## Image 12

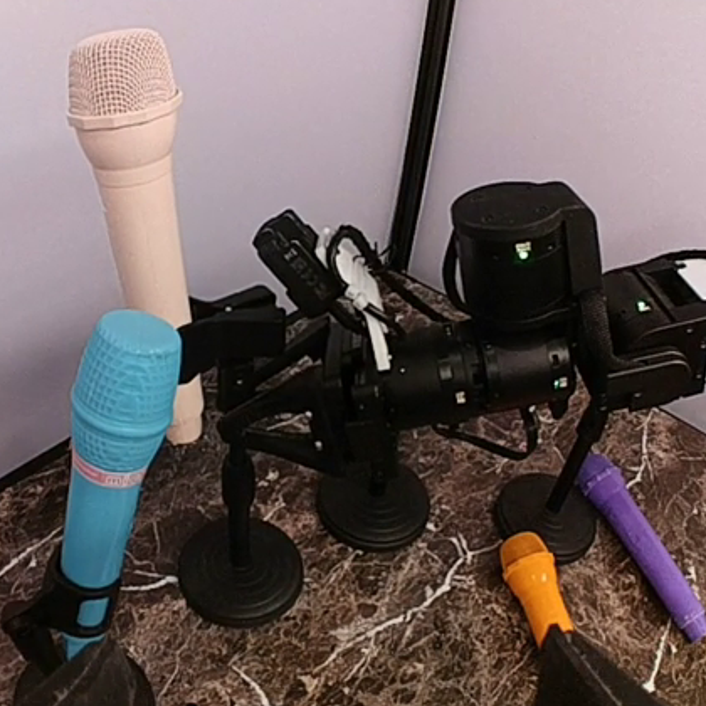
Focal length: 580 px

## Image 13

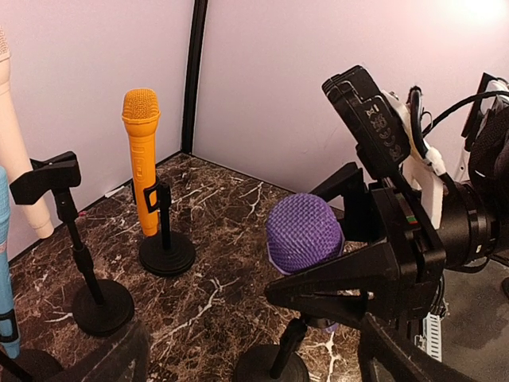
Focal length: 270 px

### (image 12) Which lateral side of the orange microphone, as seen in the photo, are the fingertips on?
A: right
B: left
B

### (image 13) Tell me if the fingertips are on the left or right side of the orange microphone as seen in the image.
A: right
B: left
A

